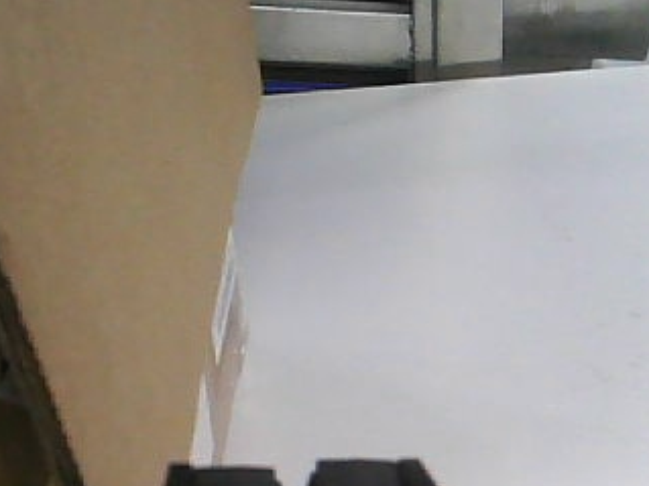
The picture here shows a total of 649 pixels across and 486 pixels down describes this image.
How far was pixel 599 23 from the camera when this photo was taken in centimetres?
81.6

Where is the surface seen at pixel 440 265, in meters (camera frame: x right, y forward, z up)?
(0.058, 0.507, -0.011)

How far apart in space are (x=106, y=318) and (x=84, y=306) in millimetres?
12

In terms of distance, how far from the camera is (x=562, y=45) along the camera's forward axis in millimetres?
822

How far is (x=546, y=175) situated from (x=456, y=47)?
214 mm

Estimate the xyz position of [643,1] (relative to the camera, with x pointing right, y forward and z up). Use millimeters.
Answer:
(253, 813, 192)

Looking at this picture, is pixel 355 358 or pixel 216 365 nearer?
pixel 216 365

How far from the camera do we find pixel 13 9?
5.45 inches

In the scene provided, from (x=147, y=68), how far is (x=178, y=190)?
1.24 inches

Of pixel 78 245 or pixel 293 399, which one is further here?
pixel 293 399

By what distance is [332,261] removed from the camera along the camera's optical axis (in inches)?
20.42

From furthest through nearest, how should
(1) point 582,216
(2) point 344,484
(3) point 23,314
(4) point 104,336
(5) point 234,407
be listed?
1. (1) point 582,216
2. (5) point 234,407
3. (4) point 104,336
4. (3) point 23,314
5. (2) point 344,484

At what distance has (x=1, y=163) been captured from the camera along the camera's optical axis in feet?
0.420

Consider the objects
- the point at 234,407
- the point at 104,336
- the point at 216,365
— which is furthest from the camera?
the point at 234,407

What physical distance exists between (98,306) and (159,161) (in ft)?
0.207

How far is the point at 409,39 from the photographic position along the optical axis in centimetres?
76.7

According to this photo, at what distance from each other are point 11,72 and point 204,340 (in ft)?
0.418

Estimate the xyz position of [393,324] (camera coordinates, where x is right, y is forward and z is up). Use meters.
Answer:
(0.032, 0.464, -0.038)

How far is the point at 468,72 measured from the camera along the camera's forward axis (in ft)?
2.548

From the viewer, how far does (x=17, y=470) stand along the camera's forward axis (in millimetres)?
145

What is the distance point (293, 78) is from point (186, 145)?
529 mm

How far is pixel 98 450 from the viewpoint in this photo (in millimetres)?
153
